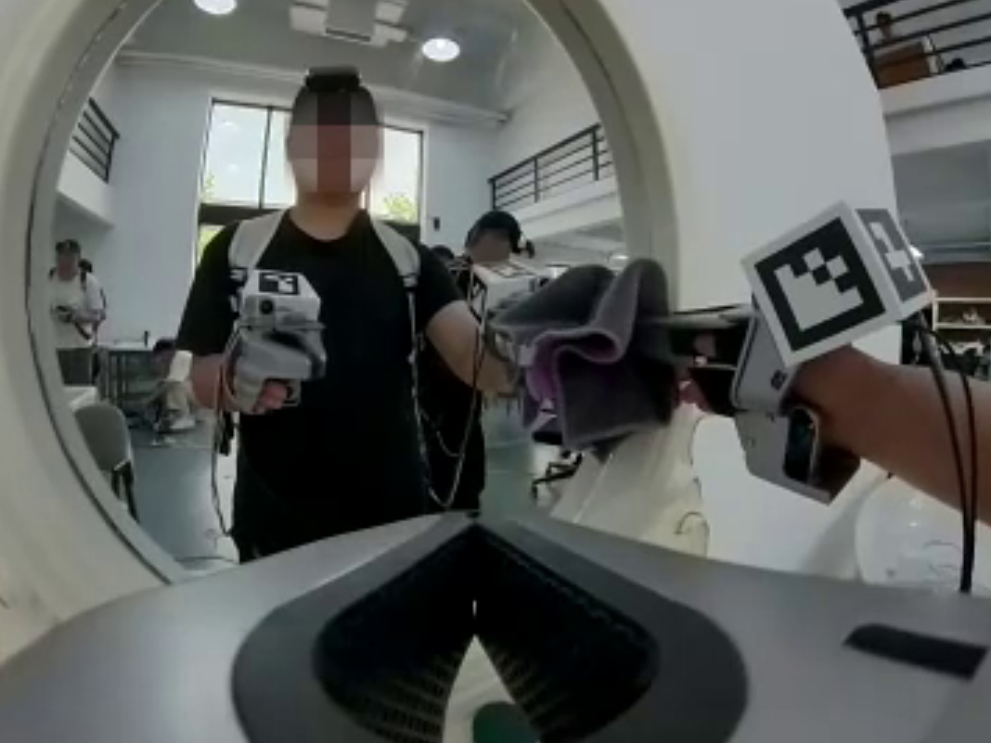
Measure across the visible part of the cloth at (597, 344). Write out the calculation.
True size ≈ 14.5 cm
Endpoints: (573, 268), (626, 436)
Apparent size = √((626 − 573)² + (436 − 268)²) = 176 px
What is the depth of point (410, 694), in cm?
7.6
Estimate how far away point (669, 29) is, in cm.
34.2
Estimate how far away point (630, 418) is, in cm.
30.1
